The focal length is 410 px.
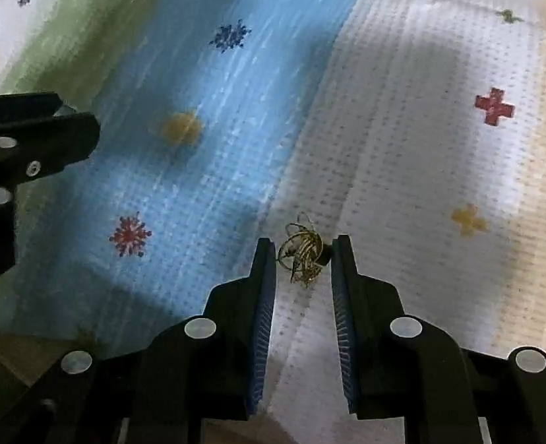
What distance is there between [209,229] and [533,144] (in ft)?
0.511

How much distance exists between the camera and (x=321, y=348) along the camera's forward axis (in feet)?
0.527

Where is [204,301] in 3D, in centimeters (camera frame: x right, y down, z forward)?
(-3.0, 3.5, 17.3)

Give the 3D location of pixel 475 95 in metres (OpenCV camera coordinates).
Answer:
(0.097, -0.058, 0.169)

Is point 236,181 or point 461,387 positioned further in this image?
point 236,181

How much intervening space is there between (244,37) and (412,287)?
149 mm

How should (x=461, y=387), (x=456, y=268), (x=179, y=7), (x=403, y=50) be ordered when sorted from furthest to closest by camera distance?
(x=179, y=7), (x=403, y=50), (x=456, y=268), (x=461, y=387)

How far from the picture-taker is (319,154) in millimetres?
178

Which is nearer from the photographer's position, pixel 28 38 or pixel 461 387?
pixel 461 387

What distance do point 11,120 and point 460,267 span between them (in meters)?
0.184

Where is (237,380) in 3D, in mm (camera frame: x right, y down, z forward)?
(-7, 31, 75)

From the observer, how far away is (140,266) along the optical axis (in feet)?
0.592

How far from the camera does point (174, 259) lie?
17.9 cm

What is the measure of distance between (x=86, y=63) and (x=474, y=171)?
0.219 m

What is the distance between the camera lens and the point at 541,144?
0.160 metres

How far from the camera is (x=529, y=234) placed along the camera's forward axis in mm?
154

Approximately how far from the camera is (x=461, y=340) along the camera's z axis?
0.150 meters

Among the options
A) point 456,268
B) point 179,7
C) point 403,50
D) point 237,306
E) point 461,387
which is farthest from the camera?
point 179,7

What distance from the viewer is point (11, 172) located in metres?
0.093

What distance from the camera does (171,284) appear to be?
177 mm

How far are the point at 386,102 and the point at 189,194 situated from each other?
0.330ft

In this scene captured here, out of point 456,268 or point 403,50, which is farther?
point 403,50

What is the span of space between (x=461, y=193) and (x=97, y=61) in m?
0.208
